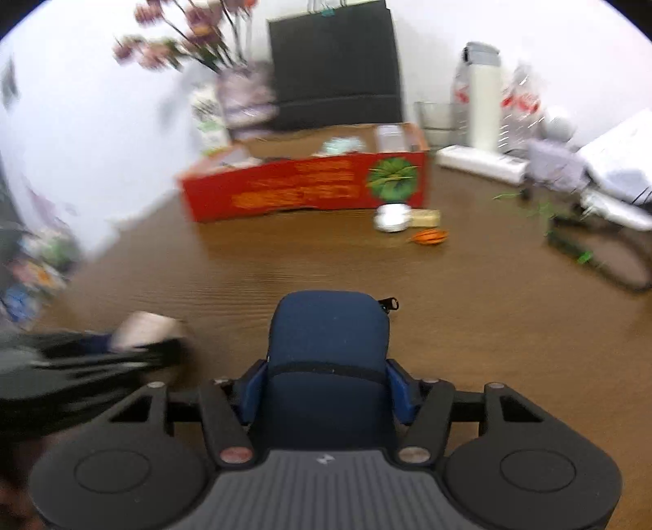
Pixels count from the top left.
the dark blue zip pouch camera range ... 12.7 cm
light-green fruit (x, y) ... no light-green fruit in this image
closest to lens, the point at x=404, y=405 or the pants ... not in this picture
